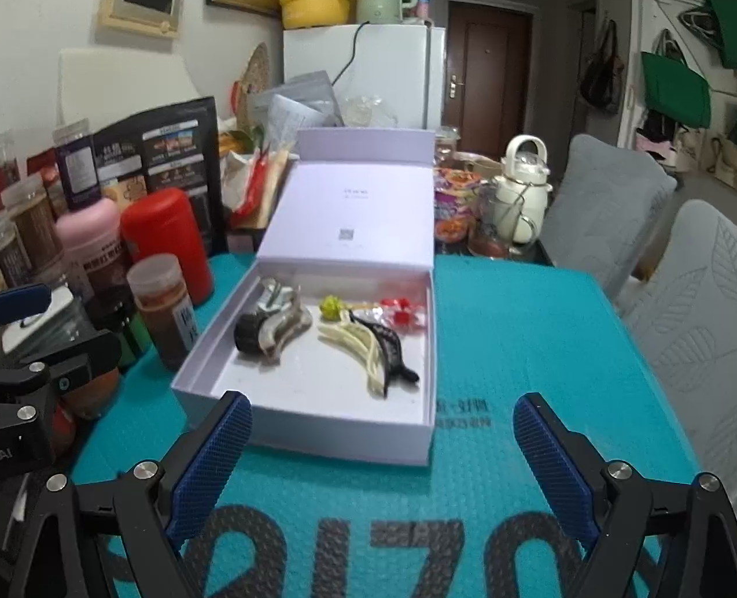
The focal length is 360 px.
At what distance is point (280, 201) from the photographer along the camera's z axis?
1.639 ft

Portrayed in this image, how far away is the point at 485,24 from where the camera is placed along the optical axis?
2770 millimetres

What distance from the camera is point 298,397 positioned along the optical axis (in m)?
0.332

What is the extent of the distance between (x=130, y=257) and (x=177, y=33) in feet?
1.683

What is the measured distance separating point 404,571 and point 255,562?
0.108 metres

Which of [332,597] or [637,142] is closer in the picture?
[332,597]

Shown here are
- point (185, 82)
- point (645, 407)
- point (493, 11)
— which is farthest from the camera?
point (493, 11)

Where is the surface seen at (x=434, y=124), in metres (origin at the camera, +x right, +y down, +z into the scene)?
(0.206, -0.553, 1.018)

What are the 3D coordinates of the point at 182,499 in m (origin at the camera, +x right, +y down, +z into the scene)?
(-0.043, 0.046, 0.065)

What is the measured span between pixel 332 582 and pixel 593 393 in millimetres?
313

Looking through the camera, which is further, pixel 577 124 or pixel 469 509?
pixel 577 124

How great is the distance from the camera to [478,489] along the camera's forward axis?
0.824ft

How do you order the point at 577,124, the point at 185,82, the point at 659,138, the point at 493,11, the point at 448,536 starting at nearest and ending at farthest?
1. the point at 448,536
2. the point at 185,82
3. the point at 659,138
4. the point at 577,124
5. the point at 493,11

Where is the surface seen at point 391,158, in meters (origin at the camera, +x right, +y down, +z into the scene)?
(0.036, -0.226, 0.542)

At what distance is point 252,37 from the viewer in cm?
82.9

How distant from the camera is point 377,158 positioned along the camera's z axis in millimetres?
544

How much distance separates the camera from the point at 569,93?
2372mm

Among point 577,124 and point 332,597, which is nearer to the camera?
point 332,597

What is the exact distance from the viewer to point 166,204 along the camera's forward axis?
37.5cm

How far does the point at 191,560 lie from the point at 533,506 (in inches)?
10.79

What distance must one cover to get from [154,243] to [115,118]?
298mm

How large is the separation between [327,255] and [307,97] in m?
0.402

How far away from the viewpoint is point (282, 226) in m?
0.468
